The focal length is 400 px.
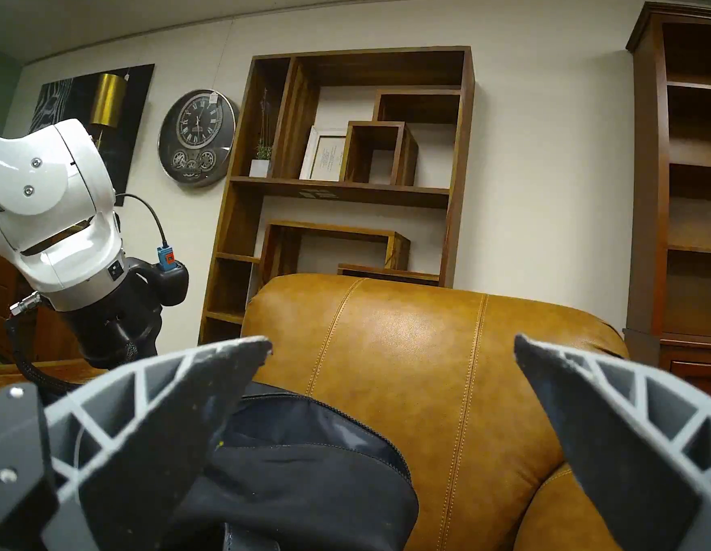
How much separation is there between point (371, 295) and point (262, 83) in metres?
1.633

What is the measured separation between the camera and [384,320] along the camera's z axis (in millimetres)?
791

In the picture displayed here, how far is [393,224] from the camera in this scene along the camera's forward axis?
189.8 cm

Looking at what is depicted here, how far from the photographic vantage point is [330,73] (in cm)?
194.5

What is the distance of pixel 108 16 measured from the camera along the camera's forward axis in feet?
8.158

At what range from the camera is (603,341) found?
2.293 feet

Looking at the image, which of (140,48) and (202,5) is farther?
(140,48)

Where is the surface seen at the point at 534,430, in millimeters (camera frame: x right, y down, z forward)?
(292, 261, 630)

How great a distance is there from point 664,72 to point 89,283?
5.961ft

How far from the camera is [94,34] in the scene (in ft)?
8.949

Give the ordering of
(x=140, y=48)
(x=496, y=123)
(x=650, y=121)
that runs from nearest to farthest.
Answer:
(x=650, y=121), (x=496, y=123), (x=140, y=48)

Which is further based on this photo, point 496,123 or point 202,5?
point 202,5

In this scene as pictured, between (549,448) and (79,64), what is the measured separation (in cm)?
405.6

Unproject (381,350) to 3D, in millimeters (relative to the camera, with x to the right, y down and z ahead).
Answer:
(47, 143, 753)

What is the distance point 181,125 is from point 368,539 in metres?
2.603

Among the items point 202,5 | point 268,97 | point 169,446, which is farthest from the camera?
point 202,5

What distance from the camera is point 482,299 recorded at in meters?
0.803

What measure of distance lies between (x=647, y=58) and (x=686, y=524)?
1.927 metres

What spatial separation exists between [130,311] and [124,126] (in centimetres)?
286.2

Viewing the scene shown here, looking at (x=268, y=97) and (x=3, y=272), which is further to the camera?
(x=3, y=272)

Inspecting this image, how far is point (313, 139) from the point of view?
6.761 ft

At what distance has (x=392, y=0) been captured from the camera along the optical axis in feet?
6.468

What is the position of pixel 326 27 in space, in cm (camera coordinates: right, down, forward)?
(-18.5, -142.2, 210.3)
